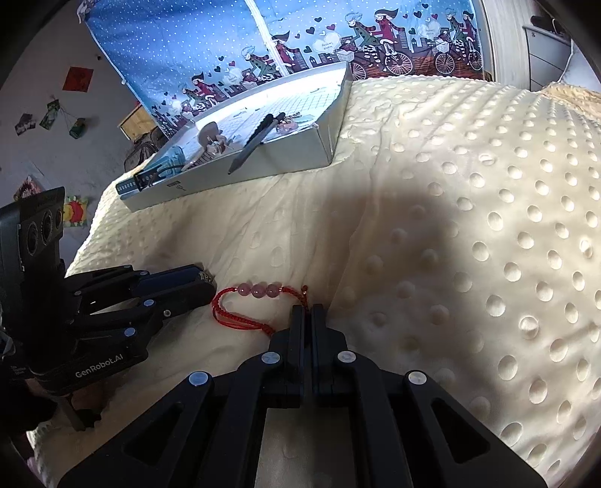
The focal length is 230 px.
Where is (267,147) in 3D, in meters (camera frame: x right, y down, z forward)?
(-0.025, -0.078, 0.155)

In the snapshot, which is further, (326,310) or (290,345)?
(326,310)

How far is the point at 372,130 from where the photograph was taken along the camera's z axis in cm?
16.8

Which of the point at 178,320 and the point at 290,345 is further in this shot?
the point at 178,320

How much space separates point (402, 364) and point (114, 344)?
0.442 feet

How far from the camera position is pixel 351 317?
101 mm

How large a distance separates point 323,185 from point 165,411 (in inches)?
5.92

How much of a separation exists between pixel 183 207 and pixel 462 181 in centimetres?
24.4

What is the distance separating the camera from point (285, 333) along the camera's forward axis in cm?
9.5

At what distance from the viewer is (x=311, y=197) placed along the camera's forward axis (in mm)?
150

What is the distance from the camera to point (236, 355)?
0.108m

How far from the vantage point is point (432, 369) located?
7.5 cm

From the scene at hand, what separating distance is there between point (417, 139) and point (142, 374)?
26.5cm

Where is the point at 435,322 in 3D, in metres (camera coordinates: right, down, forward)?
(0.059, 0.031, 0.087)

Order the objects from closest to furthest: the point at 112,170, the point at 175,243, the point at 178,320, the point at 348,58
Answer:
the point at 178,320
the point at 175,243
the point at 348,58
the point at 112,170

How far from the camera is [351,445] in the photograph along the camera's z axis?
65mm

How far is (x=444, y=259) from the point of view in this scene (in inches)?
3.94
